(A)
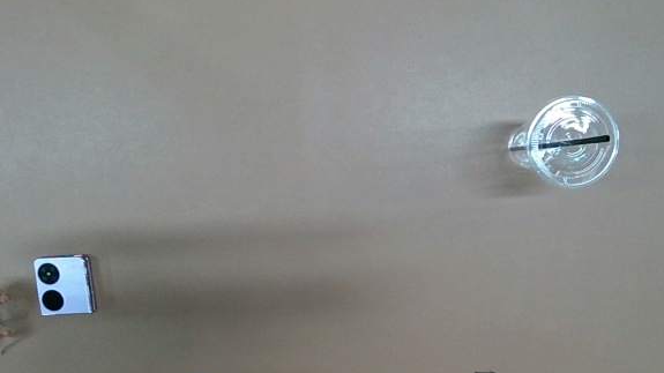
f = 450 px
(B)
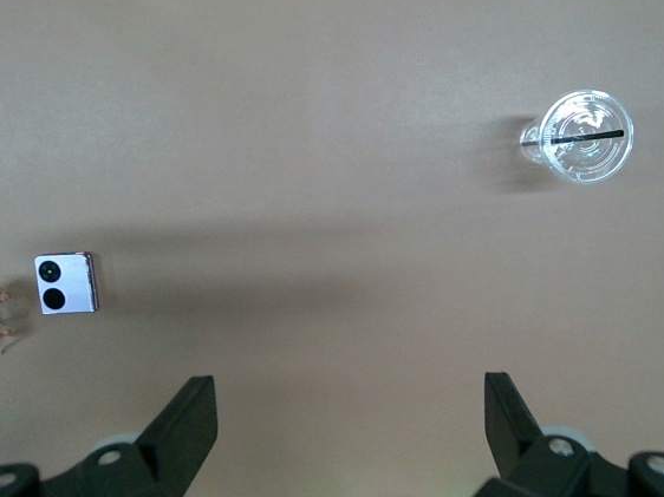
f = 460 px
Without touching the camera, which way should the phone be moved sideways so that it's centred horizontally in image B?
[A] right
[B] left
A
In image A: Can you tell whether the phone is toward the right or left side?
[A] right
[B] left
B
